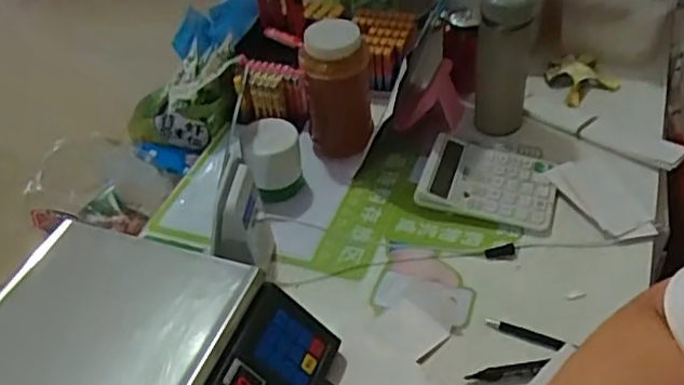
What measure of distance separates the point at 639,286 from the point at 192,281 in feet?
1.600

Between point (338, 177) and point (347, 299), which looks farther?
point (338, 177)

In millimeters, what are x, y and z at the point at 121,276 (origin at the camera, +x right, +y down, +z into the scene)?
(-208, 79, 636)

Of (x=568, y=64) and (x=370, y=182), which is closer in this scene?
(x=370, y=182)

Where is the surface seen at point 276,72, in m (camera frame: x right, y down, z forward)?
(-0.089, -0.161, 0.909)

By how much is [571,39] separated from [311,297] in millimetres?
595

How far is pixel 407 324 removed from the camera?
71.4 cm

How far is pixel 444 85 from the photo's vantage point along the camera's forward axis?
0.904 m

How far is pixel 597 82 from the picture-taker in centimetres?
102.1

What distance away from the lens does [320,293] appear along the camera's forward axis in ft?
2.457

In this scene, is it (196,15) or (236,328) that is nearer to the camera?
(236,328)

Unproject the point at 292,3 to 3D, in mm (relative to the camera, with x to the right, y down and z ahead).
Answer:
(-65, -248, 886)

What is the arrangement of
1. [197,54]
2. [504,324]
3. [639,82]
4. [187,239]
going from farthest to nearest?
[639,82] → [197,54] → [187,239] → [504,324]

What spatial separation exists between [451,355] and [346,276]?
15.5 cm

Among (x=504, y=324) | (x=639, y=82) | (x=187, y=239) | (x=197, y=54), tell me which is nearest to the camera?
(x=504, y=324)

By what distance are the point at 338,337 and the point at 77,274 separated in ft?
0.865

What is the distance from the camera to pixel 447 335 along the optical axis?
70.3 centimetres

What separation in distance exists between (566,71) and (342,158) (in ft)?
1.272

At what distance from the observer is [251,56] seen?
955mm

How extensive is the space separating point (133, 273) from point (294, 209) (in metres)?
0.237

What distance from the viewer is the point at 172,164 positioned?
38.48 inches

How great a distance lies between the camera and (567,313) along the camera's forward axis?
2.362 ft

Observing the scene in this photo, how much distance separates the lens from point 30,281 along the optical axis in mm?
620
